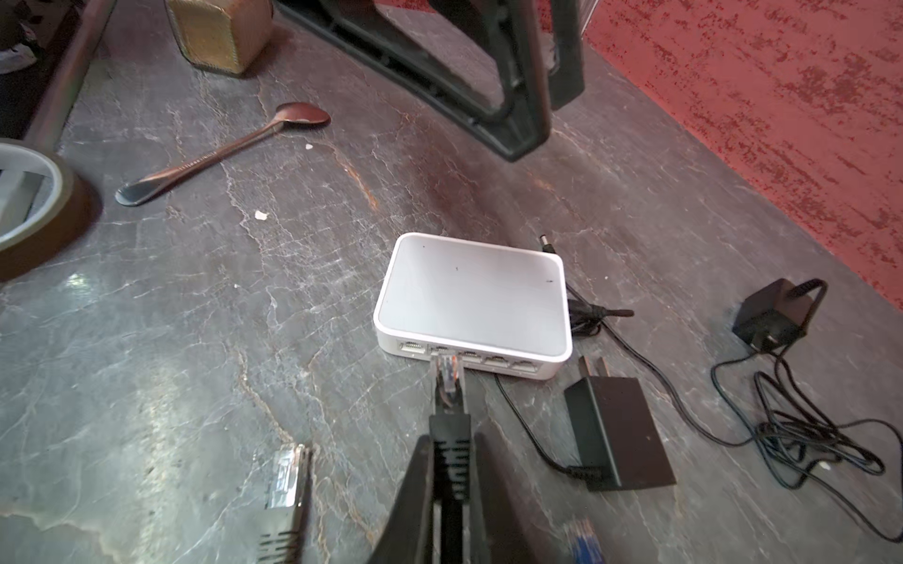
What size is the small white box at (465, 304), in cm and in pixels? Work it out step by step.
Real span ≈ 10.3 cm
Endpoints: (381, 291), (568, 320)
Span in pixels = √((568 − 381)² + (320 − 291)²) = 189 px
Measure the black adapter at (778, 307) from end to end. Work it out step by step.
Real span ≈ 6.1 cm
Endpoints: (758, 350), (791, 282)
Span in pixels = √((791 − 758)² + (350 − 282)²) = 76 px
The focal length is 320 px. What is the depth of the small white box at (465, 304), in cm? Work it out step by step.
Distance from the camera = focal length × real span / span in pixels = 320 × 10.3 / 189 = 17.4 cm
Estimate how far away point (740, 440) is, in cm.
20.2
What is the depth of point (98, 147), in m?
0.209
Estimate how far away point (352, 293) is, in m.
0.195
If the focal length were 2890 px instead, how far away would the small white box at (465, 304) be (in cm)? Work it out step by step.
Distance from the camera = focal length × real span / span in pixels = 2890 × 10.3 / 189 = 157.5 cm
